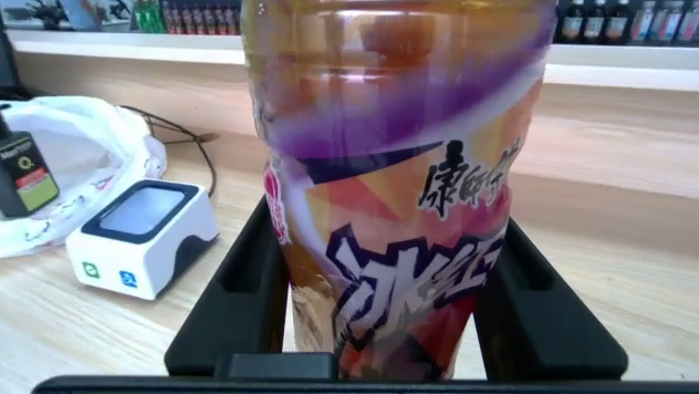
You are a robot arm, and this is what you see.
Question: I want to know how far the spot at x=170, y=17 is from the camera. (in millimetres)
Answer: Around 2070 mm.

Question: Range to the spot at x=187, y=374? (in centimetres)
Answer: Around 6.5 cm.

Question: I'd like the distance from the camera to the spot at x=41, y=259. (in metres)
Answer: Around 0.399 m.

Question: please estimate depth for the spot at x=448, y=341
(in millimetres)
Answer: Around 91 mm.

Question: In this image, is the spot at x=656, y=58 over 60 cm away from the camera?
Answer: No.

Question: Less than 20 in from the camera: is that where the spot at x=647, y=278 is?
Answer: Yes.

